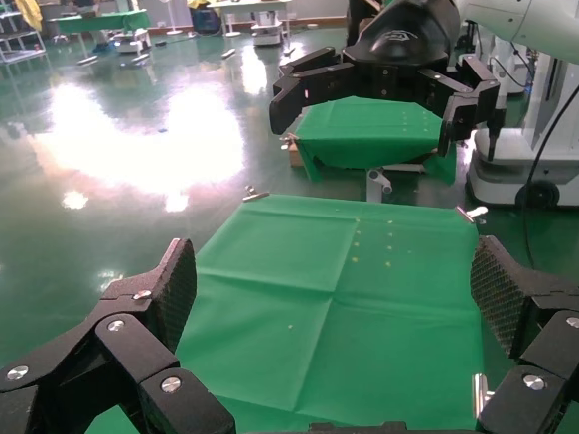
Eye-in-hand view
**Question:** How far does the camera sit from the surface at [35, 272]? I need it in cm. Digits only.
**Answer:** 196.7

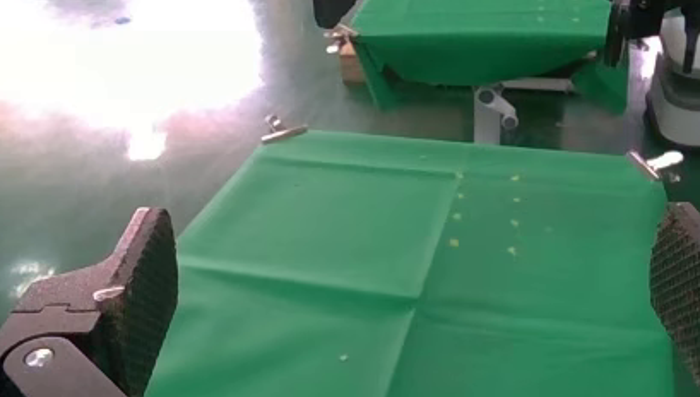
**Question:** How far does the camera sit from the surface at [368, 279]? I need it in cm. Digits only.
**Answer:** 84.4

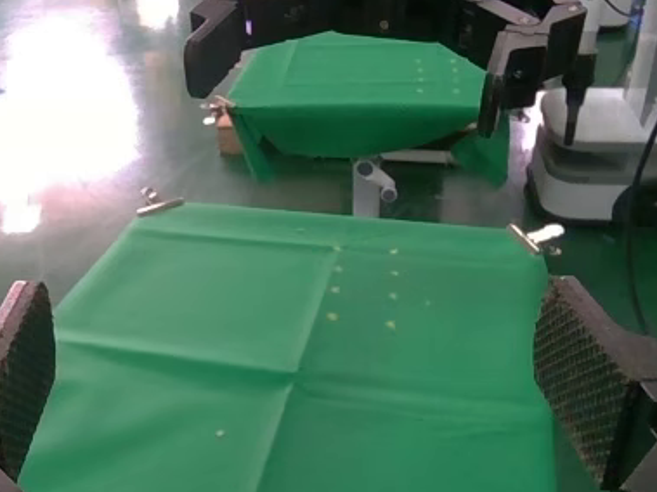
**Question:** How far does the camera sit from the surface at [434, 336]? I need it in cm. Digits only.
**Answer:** 87.9

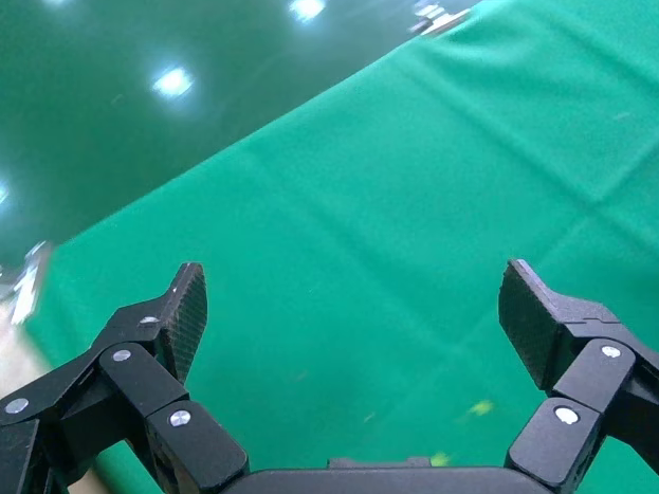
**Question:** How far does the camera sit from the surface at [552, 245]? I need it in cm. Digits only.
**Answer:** 50.6

